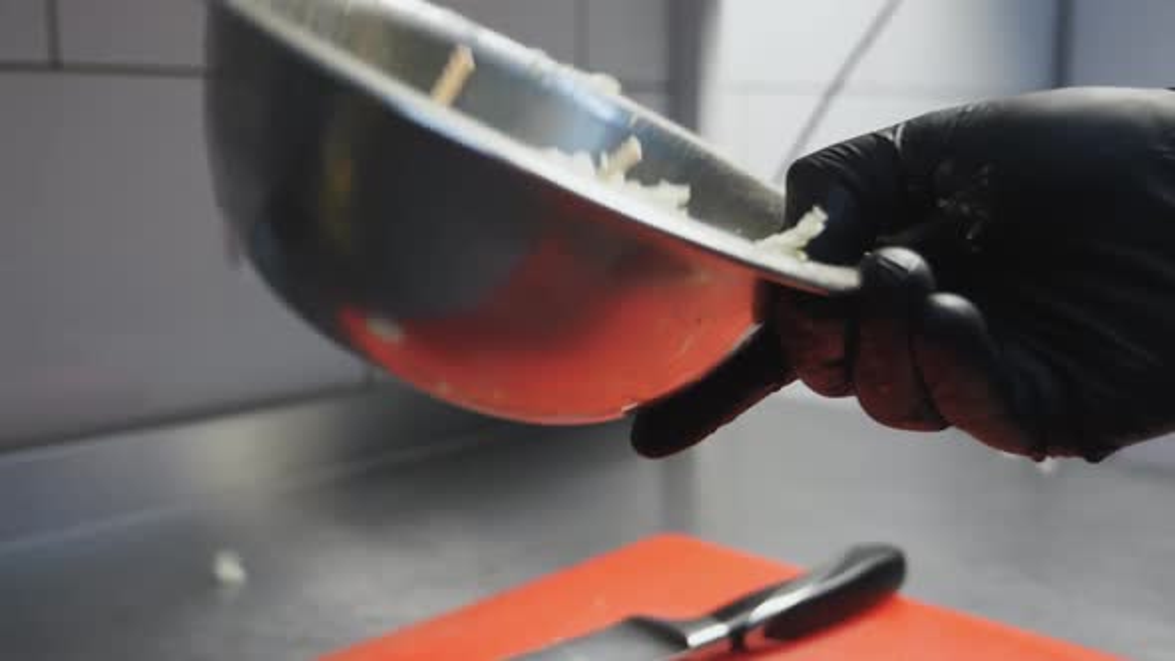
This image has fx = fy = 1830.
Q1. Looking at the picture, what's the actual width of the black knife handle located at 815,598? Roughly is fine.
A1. 1 inch

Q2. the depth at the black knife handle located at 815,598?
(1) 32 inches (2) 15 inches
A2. (1) 32 inches

